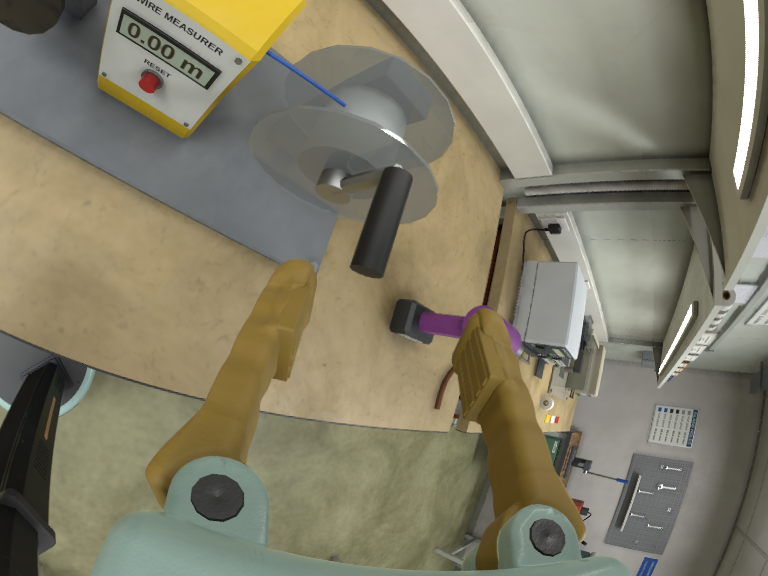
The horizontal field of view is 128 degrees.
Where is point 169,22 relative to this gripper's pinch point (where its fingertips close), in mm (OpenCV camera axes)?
(-145, -189, 14)

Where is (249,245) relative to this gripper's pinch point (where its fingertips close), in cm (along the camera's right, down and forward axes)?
(-16.1, -6.3, 24.9)

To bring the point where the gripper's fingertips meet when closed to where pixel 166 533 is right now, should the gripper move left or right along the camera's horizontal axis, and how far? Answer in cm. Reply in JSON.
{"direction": "left", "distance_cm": 2.9}

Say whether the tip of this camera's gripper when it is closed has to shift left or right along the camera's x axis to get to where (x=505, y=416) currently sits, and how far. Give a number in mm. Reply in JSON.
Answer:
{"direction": "right", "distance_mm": 34}

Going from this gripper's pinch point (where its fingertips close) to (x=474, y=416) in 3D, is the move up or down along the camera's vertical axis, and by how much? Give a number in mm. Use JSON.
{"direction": "down", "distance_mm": 32}

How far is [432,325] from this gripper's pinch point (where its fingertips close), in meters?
0.421

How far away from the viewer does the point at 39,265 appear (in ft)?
0.706

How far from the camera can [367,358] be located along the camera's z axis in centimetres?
55.7

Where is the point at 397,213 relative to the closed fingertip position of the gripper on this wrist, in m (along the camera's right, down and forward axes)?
(0.007, -0.060, 0.080)

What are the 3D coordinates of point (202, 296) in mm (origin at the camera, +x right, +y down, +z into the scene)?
(-207, 10, 356)

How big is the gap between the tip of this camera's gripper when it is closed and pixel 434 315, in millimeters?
428

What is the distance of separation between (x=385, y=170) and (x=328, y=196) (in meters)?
0.076

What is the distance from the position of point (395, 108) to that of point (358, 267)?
0.516 ft

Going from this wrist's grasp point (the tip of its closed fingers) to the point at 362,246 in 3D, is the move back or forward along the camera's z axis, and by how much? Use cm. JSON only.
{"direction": "forward", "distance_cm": 7.2}

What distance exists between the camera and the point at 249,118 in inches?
14.36

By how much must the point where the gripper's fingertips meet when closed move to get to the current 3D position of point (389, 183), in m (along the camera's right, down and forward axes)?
(0.002, -0.080, 0.081)

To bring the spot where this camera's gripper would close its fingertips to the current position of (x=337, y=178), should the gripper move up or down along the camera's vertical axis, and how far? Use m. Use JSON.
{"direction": "up", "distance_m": 0.099}

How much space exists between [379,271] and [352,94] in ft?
0.535

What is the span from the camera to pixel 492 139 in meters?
0.747

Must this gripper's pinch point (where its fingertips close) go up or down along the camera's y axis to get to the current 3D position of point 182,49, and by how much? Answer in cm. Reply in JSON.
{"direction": "up", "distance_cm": 18.1}
